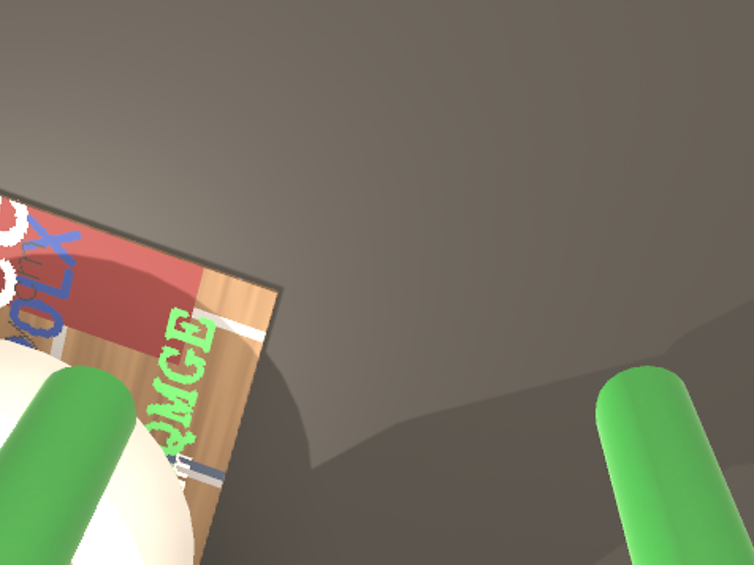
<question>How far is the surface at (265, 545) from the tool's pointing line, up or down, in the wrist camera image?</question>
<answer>Around 3.7 in down, I think.</answer>
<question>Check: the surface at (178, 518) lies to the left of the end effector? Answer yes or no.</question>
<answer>yes</answer>
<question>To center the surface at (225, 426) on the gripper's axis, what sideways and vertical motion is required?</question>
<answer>1.7 in to the left and 2.3 in down, roughly.</answer>
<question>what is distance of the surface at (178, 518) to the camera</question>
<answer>It's about 8.2 in away.</answer>
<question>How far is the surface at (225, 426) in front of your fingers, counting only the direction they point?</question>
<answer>2.4 in.</answer>
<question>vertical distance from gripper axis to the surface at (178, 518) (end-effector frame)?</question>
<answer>3.2 in down in the tool frame.</answer>
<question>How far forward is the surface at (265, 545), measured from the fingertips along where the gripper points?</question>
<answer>About 2.2 in along the axis.</answer>
